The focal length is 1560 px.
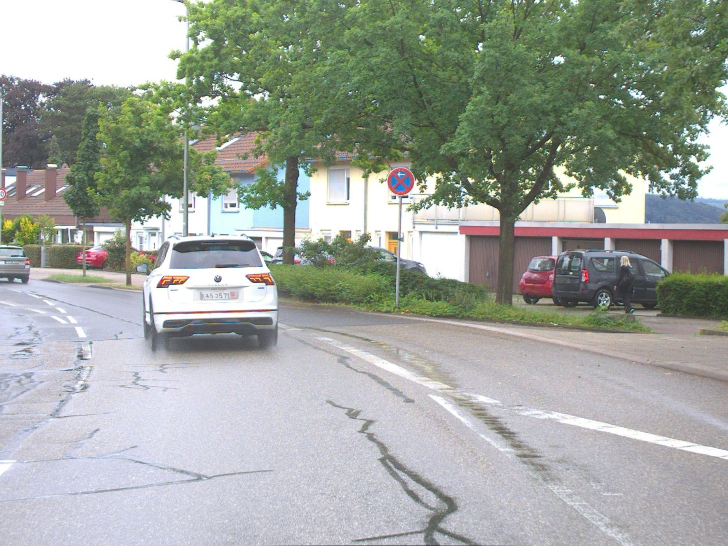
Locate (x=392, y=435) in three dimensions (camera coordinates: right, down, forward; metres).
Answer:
(0.23, 1.28, 12.41)

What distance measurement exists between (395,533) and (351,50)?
26109 millimetres

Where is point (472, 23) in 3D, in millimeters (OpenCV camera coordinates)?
(2220, -5071, 31866)

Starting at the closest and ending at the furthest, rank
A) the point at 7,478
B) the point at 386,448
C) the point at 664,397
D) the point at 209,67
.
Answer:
the point at 7,478 < the point at 386,448 < the point at 664,397 < the point at 209,67

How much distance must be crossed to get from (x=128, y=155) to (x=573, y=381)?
40.5 meters

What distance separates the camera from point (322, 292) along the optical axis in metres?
35.8

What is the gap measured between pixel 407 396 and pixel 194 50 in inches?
1275

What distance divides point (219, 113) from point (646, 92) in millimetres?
16386

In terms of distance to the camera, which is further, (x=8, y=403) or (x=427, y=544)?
(x=8, y=403)

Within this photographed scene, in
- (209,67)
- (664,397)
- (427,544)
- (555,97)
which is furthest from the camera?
(209,67)

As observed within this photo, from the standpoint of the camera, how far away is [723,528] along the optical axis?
27.6ft

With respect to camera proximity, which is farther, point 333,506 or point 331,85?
point 331,85

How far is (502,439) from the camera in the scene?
12.0 m

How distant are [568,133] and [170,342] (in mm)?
14923

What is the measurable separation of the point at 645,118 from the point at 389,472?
22.6 m

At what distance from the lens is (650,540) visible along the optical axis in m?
7.94

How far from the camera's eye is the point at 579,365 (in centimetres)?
1879

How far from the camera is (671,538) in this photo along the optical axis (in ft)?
26.4

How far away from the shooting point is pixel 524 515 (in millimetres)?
8764

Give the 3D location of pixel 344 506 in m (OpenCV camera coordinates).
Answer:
(-0.12, 1.35, 9.09)

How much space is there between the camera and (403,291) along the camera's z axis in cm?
3328

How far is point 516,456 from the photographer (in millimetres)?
11089

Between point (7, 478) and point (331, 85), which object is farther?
point (331, 85)
